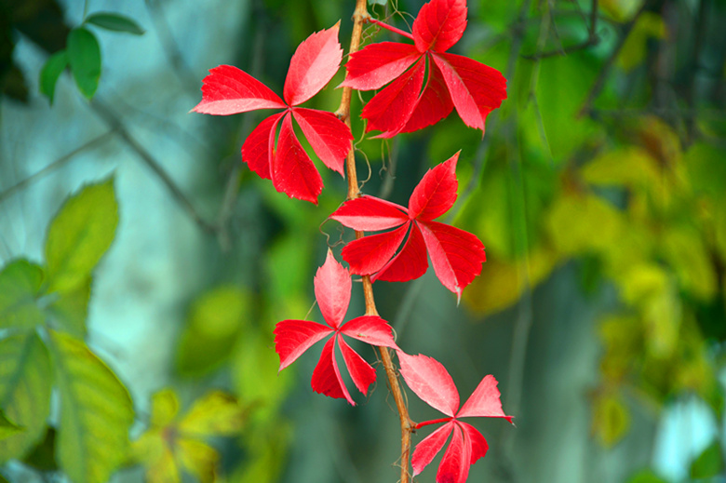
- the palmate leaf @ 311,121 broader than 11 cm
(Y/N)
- N.
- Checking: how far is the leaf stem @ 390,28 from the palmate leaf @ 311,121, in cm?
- 5.4 cm.
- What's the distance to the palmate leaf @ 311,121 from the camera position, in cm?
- 24.3 cm.
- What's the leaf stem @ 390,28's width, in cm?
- 0.2 cm.
